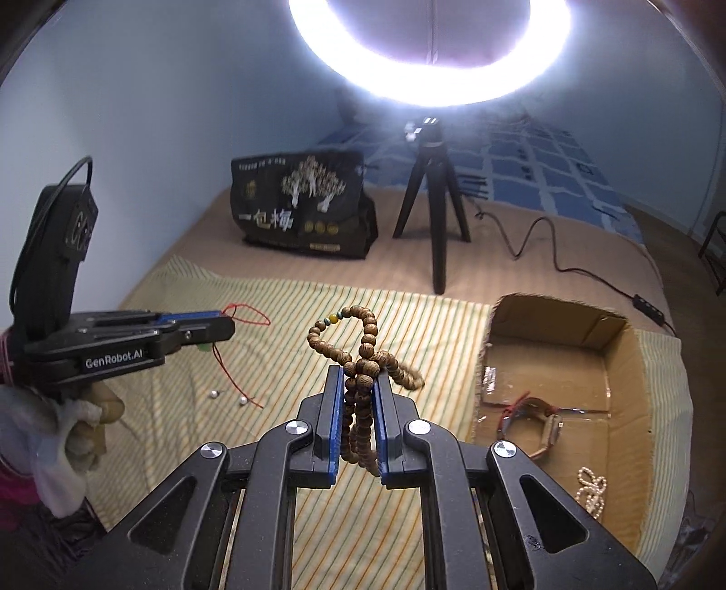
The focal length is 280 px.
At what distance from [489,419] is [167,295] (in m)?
0.50

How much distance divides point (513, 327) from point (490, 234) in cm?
19.8

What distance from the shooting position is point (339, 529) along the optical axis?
0.18m

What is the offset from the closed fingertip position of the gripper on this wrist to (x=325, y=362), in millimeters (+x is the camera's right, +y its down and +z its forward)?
(-34, 27, 159)

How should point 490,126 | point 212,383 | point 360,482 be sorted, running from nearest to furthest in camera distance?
point 360,482, point 212,383, point 490,126

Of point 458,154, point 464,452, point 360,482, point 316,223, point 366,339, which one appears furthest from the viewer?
point 458,154

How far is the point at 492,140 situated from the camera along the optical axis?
28.50 inches

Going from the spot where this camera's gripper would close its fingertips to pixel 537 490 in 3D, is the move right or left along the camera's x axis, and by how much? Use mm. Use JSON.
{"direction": "right", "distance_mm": 47}

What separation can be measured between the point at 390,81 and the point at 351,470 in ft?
1.18

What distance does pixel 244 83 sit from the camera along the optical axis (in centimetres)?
53.7

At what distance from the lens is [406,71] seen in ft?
0.63

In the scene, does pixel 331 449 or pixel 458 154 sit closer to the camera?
pixel 331 449

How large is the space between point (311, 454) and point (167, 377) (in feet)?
1.09

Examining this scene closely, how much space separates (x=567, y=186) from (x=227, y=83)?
2.937ft

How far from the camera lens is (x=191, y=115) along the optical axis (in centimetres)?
45.0

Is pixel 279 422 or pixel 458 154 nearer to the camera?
pixel 279 422

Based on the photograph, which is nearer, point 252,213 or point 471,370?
point 471,370

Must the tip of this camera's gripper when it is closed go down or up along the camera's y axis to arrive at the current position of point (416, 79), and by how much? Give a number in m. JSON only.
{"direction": "up", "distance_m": 0.246}

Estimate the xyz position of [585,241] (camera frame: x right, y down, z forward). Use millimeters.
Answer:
(393, -105, 354)

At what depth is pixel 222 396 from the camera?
27.6 centimetres

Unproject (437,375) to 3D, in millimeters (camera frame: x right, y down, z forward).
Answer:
(79, 72, 259)

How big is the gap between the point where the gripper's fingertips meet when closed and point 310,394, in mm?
156

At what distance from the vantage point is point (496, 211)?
0.43 metres

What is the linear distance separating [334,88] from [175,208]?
0.80 metres

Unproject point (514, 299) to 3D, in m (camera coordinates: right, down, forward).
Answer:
(0.146, -0.002, 0.231)

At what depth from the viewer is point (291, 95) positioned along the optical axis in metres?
0.70

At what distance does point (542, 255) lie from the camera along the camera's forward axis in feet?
1.14
